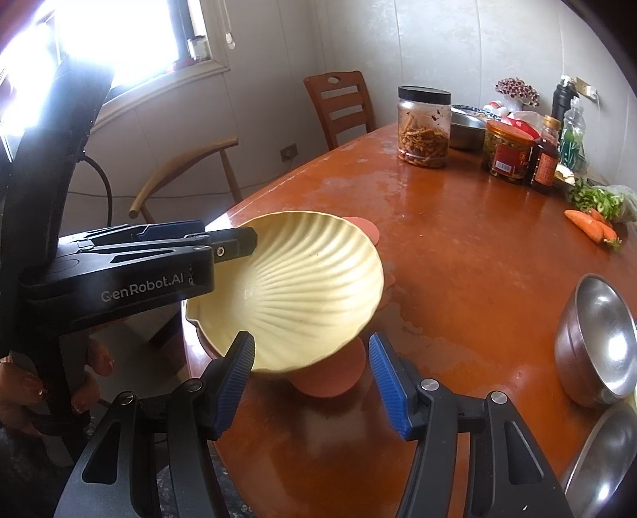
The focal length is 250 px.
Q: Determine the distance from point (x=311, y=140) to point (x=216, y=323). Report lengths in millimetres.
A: About 1395mm apart.
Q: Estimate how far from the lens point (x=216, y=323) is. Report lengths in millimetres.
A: Depth: 160mm.
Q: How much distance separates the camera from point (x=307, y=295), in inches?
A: Roughly 7.3in.
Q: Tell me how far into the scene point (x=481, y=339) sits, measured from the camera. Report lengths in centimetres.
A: Roughly 16.5cm from the viewpoint.
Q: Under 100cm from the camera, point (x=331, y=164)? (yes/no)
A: yes
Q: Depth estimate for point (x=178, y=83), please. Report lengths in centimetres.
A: It's roughly 60.6cm from the lens.
